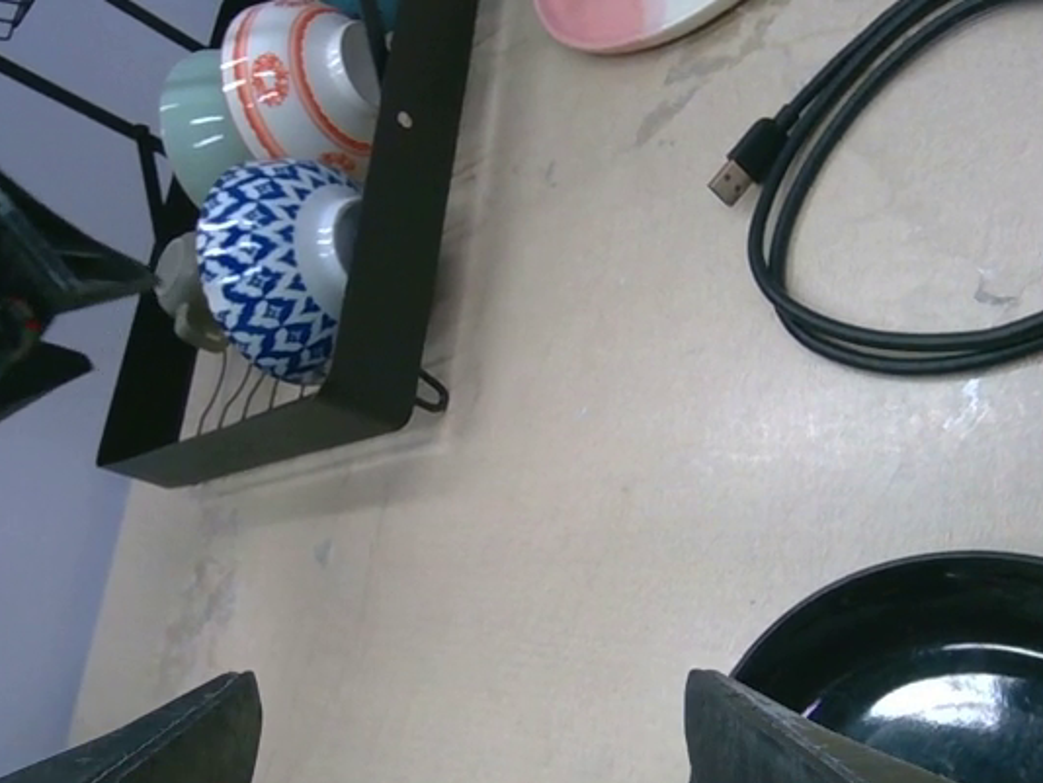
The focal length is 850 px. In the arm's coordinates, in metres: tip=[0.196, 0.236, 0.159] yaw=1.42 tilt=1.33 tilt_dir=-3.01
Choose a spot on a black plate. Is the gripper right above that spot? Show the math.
Black plate: at (1001, 664)
Spot straight below the gripper: (866, 765)
Error right in the picture ~ 0.042 m
Error up in the picture ~ 0.019 m
Picture right, in the arm's axes = (cos(yaw), sin(yaw)) = (cos(1.42), sin(1.42)) = (0.150, 0.989)
Picture up, in the arm's axes = (-sin(yaw), cos(yaw)) = (-0.989, 0.150)
Move = error right * picture right + error up * picture up = 0.042 * (0.150, 0.989) + 0.019 * (-0.989, 0.150) = (-0.012, 0.044) m
New position = tip + move = (0.196, 0.236) + (-0.012, 0.044) = (0.184, 0.280) m
Length of the move = sqrt((-0.012)**2 + 0.044**2) = 0.046 m
Lined up (within 0.02 m)? 0.046 >= 0.02, so no
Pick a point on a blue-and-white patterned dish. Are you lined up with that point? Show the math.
Blue-and-white patterned dish: at (282, 206)
Spot straight below the gripper: (866, 765)
Error right in the picture ~ -0.165 m
Error up in the picture ~ 0.255 m
Picture right, in the arm's axes = (cos(yaw), sin(yaw)) = (cos(1.42), sin(1.42)) = (0.150, 0.989)
Picture up, in the arm's axes = (-sin(yaw), cos(yaw)) = (-0.989, 0.150)
Move = error right * picture right + error up * picture up = -0.165 * (0.150, 0.989) + 0.255 * (-0.989, 0.150) = (-0.277, -0.125) m
New position = tip + move = (0.196, 0.236) + (-0.277, -0.125) = (-0.081, 0.111) m
Length of the move = sqrt((-0.277)**2 + (-0.125)**2) = 0.304 m
Lined up (within 0.02 m)? 0.304 >= 0.02, so no
